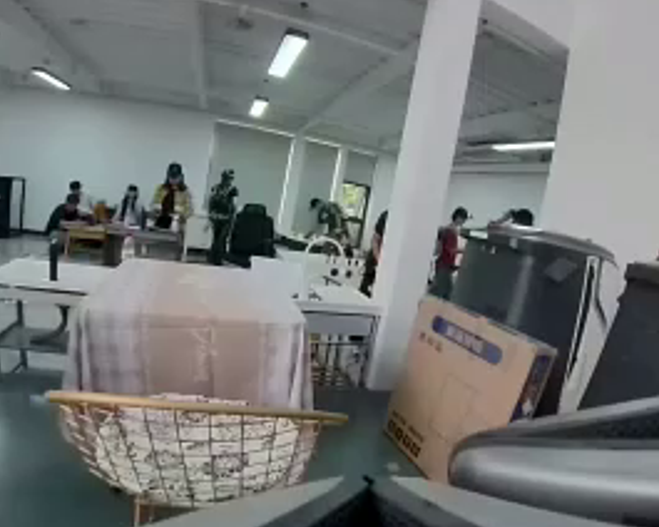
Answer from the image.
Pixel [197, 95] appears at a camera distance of 527.2 centimeters.
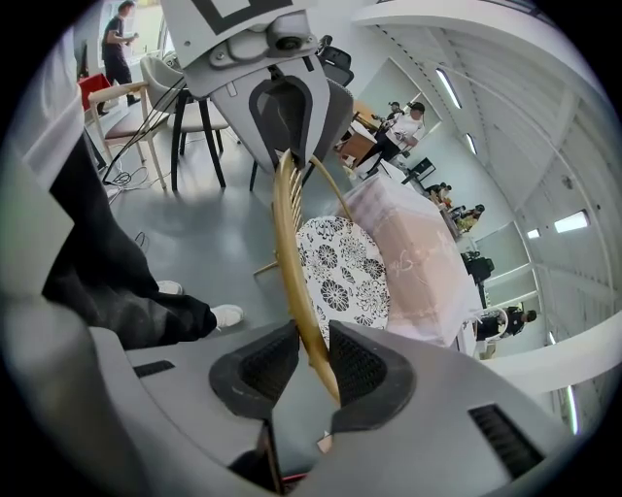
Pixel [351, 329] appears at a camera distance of 9.0 centimeters.
